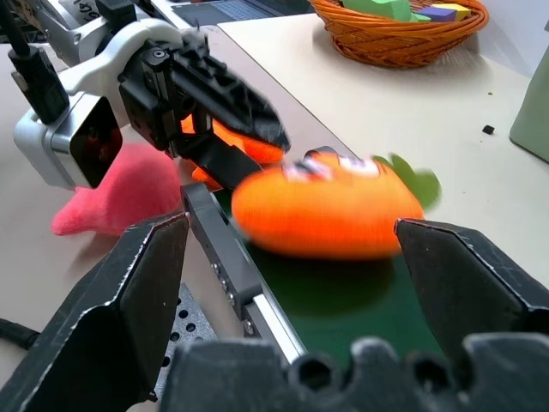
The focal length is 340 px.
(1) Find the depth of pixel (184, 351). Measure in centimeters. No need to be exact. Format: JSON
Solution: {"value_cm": 5}
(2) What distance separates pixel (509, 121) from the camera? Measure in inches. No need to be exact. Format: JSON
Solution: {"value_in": 17}
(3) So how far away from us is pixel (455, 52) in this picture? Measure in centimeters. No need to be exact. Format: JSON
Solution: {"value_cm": 57}
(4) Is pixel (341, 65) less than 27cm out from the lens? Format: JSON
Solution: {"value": false}
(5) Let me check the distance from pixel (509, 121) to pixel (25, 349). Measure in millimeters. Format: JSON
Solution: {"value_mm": 533}
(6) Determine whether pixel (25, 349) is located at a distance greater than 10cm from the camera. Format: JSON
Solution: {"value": true}
